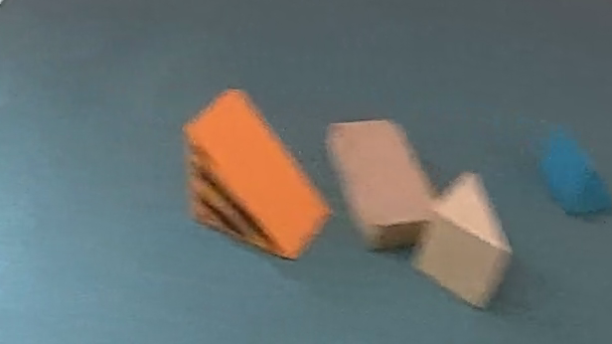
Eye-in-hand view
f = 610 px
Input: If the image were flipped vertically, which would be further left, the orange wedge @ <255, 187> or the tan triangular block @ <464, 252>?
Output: the orange wedge
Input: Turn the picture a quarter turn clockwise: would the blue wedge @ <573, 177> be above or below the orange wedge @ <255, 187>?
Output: below
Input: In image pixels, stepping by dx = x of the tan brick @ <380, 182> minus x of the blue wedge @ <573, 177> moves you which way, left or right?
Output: left
